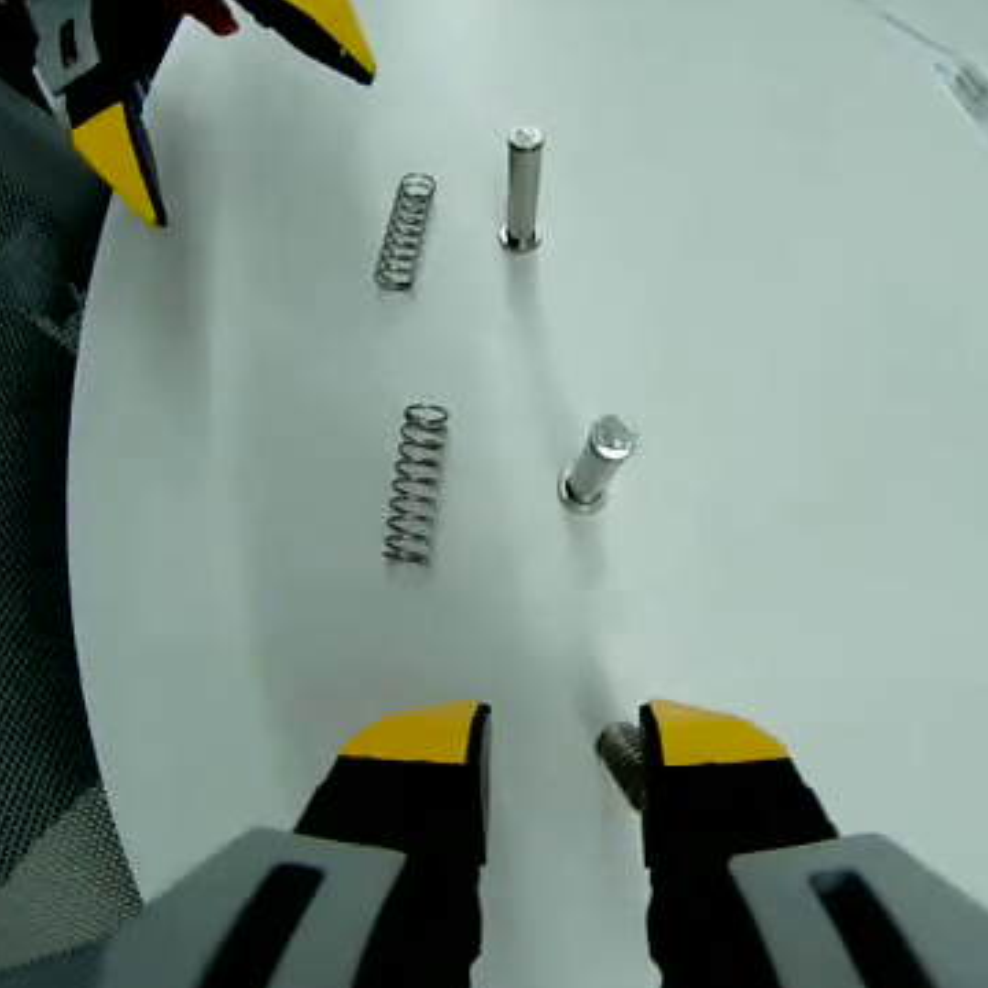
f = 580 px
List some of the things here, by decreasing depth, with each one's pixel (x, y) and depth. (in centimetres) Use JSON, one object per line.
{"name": "silver metal pin", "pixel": [520, 231], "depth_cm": 21.7}
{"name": "metal spring", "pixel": [396, 267], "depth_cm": 21.4}
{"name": "metal spring", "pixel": [413, 506], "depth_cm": 19.0}
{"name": "silver metal pin", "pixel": [610, 440], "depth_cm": 14.1}

